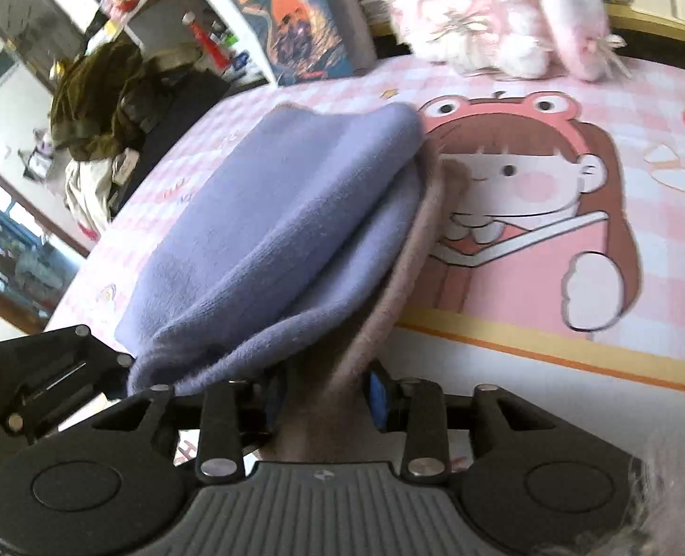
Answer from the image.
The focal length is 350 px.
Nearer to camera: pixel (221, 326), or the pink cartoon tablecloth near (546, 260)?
Pixel (221, 326).

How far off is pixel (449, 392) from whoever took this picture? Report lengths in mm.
Approx. 145 mm.

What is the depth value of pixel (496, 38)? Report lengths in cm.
Approx. 22.3 cm.

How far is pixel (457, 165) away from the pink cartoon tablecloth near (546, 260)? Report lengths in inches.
Approx. 3.8 in.

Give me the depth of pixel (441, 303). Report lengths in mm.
Approx. 172 mm.

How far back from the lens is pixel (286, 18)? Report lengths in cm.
Approx. 35.5 cm.

